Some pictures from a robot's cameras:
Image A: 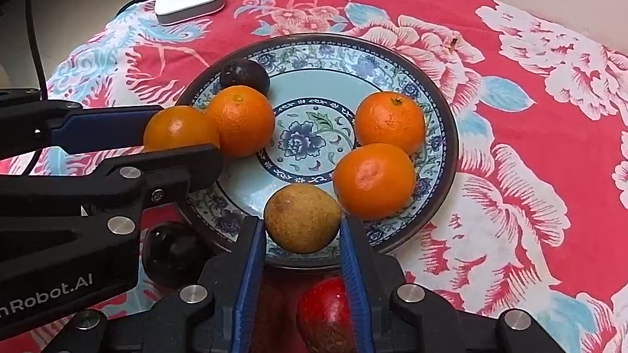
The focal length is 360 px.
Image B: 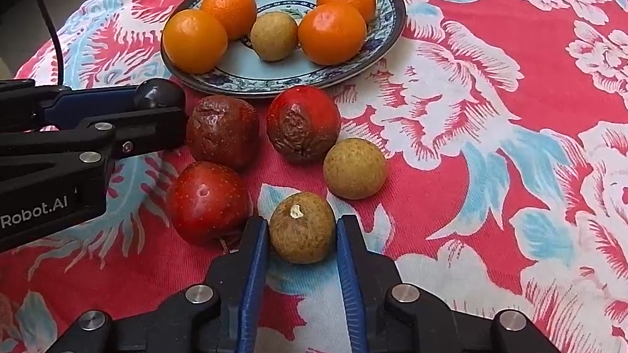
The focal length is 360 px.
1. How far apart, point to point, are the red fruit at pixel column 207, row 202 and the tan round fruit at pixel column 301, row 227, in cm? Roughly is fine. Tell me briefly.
That's roughly 3 cm.
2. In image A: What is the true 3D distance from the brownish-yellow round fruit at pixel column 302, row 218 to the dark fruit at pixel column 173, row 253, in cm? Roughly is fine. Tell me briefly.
The distance is about 6 cm.
